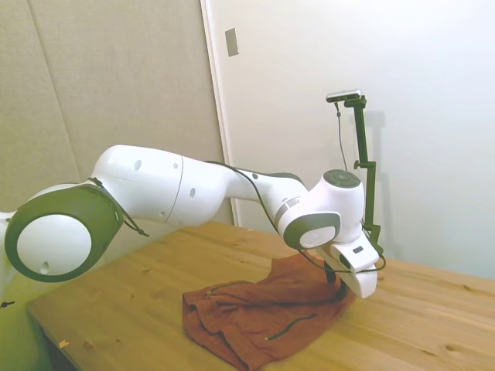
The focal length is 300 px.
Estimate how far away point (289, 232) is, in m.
0.540
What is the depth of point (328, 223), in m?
0.535
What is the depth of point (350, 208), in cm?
54.9
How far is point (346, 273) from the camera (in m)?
0.641
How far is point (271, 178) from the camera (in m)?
0.625
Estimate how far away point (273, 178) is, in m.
0.627
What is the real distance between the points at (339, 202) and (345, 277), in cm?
20.7
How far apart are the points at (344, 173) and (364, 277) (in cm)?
20.7
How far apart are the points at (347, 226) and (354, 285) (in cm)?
14.4
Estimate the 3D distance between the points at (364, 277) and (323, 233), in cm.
14.0
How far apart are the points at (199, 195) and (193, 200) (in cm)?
1.1
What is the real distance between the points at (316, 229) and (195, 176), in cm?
23.9
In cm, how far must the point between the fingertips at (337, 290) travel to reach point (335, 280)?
2.3
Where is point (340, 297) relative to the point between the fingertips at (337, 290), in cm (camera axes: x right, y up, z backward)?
0.0, -1.0, 2.6
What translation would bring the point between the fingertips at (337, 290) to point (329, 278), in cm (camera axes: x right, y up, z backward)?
-2.0, 3.0, 0.4
